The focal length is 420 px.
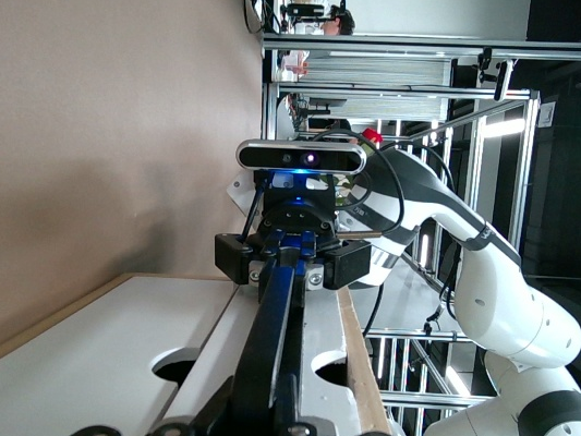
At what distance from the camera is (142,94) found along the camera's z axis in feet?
1.439

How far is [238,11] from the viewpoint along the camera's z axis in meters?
0.989

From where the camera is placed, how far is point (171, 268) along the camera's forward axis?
0.547m

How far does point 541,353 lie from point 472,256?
0.179 m

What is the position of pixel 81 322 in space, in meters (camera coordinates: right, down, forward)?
(-0.140, 0.069, 0.275)

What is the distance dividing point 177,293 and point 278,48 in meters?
1.180

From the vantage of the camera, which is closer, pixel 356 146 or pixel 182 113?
pixel 356 146

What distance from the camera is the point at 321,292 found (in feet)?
0.988

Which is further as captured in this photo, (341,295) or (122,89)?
(122,89)

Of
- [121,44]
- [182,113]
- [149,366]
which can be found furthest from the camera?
[182,113]

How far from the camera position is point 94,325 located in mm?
269

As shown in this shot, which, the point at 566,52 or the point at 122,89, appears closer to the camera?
the point at 122,89

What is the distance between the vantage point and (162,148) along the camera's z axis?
506mm

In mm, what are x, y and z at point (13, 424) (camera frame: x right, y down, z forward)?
(-113, 84, 165)

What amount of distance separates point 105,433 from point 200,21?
0.665 m

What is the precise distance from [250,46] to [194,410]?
1155mm

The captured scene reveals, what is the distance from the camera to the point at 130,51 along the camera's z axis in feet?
1.343

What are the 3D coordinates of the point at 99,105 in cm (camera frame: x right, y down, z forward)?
(-15.8, -9.3, 34.9)

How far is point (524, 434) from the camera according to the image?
2.038ft

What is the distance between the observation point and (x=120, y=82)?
0.388 metres

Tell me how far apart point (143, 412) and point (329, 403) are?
0.081 metres

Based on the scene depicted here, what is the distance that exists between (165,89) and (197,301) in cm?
29.8

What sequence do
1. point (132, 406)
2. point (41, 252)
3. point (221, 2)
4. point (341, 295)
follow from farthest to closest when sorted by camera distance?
point (221, 2) → point (341, 295) → point (41, 252) → point (132, 406)
